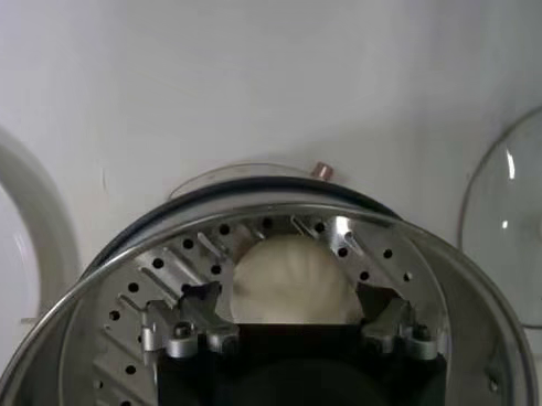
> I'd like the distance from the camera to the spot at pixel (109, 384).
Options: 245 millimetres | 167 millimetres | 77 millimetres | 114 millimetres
245 millimetres
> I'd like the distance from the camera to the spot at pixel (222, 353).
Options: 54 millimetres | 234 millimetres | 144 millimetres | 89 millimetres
144 millimetres
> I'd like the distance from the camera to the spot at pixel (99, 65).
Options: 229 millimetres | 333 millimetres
333 millimetres
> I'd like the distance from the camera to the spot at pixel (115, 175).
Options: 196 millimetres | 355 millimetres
355 millimetres
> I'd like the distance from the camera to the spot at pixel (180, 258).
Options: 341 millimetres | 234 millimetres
234 millimetres
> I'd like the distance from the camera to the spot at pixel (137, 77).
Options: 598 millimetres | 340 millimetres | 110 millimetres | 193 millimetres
340 millimetres
